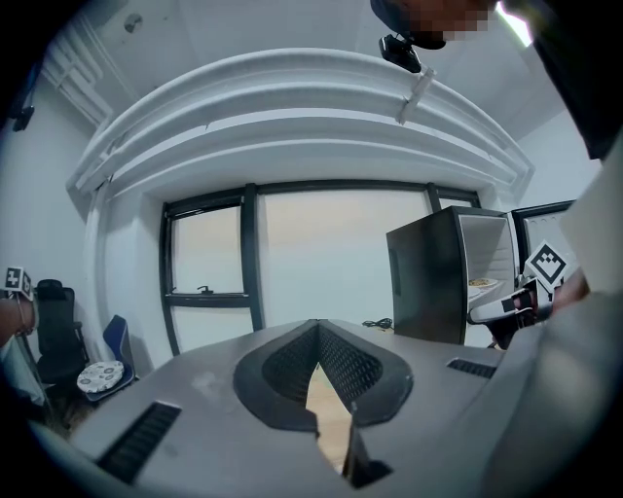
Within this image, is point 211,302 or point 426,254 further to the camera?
point 211,302

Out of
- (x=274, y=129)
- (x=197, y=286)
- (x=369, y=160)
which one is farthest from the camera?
(x=197, y=286)

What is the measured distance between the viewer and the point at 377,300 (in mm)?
1051

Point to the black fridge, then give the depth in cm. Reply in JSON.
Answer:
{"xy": [438, 273], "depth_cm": 33.5}

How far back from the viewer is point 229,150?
2.673 feet

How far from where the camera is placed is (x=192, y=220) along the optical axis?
1056 mm

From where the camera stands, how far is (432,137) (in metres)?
0.814

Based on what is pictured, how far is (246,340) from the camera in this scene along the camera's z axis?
7.5 cm

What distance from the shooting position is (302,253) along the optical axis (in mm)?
1083

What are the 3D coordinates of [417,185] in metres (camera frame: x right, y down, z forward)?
(0.985, -0.610, 1.175)

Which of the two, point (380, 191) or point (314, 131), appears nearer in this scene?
point (314, 131)

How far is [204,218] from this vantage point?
1063 millimetres

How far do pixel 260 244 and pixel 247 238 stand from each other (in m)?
0.113

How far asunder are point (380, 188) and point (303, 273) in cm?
96.6

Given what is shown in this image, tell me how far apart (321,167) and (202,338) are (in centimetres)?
167.1

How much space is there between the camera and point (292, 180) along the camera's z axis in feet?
3.607

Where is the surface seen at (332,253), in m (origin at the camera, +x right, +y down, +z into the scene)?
(0.137, 0.034, 1.087)

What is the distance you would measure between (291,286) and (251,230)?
0.505 metres
